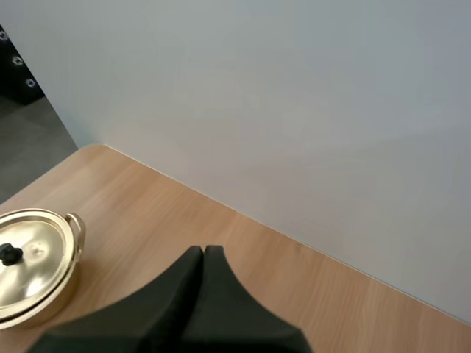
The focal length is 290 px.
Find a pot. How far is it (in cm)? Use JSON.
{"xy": [55, 290], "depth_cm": 39.9}
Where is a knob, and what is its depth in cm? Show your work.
Position in the image: (9, 254)
Edges: (11, 244), (11, 265)
Size in pixels = 265 - 244 = 21 px
Real size ≈ 2.9 cm
Depth = focal length · real size / size in pixels = 290 · 2.9 / 21 = 40.0 cm
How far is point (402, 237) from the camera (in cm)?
39.3
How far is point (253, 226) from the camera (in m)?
0.555
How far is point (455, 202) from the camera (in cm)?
31.5
